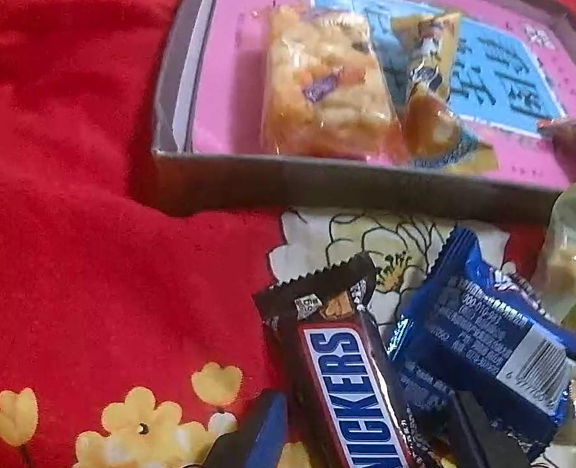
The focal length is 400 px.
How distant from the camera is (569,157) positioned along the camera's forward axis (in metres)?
0.19

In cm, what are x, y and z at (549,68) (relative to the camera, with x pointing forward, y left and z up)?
(23.8, -18.8, 13.7)

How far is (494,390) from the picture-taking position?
0.11 metres

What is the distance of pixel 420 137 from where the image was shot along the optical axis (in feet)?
0.51

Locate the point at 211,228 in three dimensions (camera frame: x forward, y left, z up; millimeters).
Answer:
(133, 26, 2)

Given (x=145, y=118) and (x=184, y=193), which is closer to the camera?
(x=184, y=193)

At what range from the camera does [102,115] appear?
156mm

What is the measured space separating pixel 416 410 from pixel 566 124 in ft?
0.62

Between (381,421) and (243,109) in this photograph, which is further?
(243,109)

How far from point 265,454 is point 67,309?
76 mm

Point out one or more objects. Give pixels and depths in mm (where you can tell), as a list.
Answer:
- red floral cloth (25, 191)
- shallow grey cardboard box (186, 49): 158 mm

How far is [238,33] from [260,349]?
157 millimetres

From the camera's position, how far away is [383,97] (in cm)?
14.1

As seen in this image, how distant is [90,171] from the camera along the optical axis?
0.14 metres

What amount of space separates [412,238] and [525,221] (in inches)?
2.36

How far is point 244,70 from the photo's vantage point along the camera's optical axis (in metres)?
0.18

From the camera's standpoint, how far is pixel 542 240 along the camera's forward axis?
0.16 meters

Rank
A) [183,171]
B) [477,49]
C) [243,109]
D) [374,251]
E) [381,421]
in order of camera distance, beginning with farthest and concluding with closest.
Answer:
[477,49] → [243,109] → [374,251] → [183,171] → [381,421]
